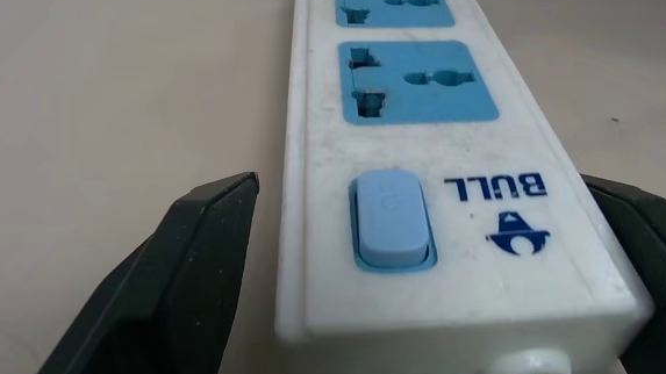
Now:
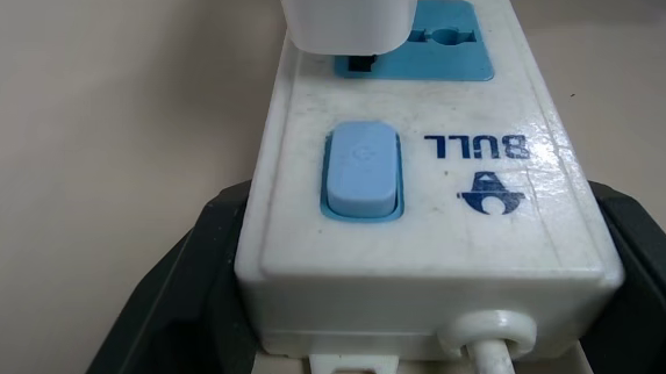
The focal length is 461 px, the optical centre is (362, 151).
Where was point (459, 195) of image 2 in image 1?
moved
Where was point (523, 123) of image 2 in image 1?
moved
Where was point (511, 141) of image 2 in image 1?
moved
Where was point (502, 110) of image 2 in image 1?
moved
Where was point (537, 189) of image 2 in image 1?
moved
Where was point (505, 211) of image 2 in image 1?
moved
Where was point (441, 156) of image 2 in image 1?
moved
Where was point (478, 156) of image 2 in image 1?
moved
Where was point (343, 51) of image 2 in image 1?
moved
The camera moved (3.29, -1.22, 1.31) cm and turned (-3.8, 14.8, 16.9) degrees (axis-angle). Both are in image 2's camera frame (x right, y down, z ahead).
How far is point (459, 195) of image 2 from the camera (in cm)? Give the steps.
In image 1: it moved, so can't triangulate
Depth ≈ 7.6 cm
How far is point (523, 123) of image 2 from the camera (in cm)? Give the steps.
In image 1: it moved, so can't triangulate
Depth ≈ 8.7 cm
